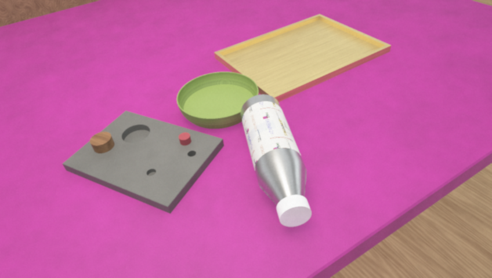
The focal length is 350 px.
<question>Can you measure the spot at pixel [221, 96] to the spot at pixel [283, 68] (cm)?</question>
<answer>~12 centimetres</answer>
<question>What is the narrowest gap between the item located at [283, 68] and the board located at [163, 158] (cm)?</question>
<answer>~10 centimetres</answer>
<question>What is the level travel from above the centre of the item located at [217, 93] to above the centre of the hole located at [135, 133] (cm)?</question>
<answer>~12 centimetres</answer>
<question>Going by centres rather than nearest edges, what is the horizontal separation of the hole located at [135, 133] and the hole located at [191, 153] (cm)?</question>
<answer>~9 centimetres</answer>
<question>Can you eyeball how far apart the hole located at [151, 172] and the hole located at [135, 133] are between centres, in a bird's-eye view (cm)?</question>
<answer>~8 centimetres</answer>
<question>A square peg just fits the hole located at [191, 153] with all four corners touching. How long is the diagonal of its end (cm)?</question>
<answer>~1 centimetre</answer>
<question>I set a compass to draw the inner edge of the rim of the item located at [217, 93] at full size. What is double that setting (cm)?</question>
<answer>~11 centimetres</answer>
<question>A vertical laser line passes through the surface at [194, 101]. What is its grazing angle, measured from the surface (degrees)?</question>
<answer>~90 degrees</answer>
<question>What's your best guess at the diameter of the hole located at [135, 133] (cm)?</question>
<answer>~4 centimetres</answer>
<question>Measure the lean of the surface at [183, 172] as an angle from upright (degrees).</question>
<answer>~90 degrees</answer>
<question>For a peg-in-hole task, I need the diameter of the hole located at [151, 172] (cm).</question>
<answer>~1 centimetre</answer>
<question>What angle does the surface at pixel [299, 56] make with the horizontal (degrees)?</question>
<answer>~0 degrees</answer>
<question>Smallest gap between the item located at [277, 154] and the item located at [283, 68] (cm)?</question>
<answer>~4 centimetres</answer>
